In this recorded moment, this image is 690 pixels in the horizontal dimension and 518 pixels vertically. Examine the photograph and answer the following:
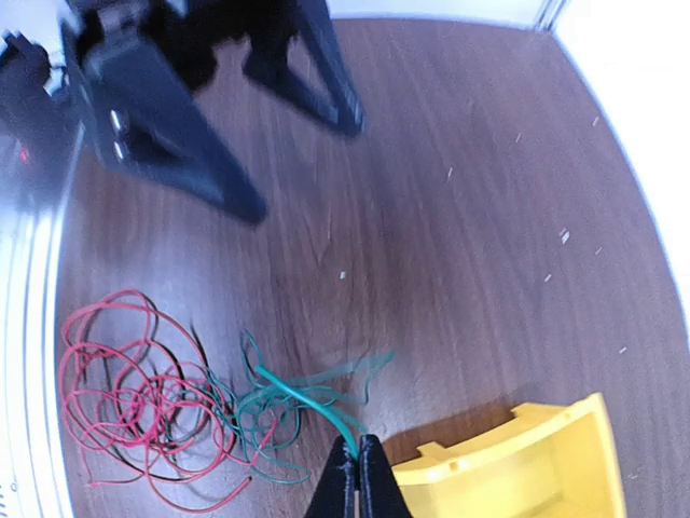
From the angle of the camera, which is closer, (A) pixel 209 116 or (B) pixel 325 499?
(B) pixel 325 499

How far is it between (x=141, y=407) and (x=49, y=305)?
0.143 m

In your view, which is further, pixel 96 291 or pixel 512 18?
pixel 512 18

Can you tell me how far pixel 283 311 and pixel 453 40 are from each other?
0.392 meters

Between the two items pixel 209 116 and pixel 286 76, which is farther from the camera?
pixel 209 116

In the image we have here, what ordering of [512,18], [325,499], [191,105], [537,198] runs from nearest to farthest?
[325,499], [191,105], [537,198], [512,18]

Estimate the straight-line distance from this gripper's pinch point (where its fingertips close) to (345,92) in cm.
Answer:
13.2

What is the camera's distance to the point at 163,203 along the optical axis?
309mm

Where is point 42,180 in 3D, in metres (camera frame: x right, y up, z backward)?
(-0.349, 0.086, -0.306)

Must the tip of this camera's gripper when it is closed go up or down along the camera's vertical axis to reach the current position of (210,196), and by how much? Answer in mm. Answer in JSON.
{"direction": "up", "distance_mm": 74}

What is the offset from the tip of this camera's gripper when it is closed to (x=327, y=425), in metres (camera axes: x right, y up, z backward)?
(-0.019, -0.075, -0.169)

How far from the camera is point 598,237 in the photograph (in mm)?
328

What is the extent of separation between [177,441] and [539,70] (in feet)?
1.910

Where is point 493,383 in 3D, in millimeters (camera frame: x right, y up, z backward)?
(119, -106, -278)

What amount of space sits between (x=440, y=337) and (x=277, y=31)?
0.246 meters

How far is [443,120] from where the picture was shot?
35.8 centimetres

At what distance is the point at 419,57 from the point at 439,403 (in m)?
0.373

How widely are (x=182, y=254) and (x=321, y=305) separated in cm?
12.9

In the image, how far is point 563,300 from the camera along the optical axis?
0.304m

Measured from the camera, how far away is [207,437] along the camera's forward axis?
0.250m

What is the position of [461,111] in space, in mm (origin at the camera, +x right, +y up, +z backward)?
(121, 157, -364)

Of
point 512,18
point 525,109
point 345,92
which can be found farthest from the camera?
point 512,18

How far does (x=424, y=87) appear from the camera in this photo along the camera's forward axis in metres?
0.372

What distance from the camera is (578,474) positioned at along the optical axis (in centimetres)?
22.6

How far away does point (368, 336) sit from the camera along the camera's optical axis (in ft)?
0.935

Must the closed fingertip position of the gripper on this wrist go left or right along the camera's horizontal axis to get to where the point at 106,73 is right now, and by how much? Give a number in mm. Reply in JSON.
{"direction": "left", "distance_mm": 68}

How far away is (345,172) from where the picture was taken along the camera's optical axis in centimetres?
33.0
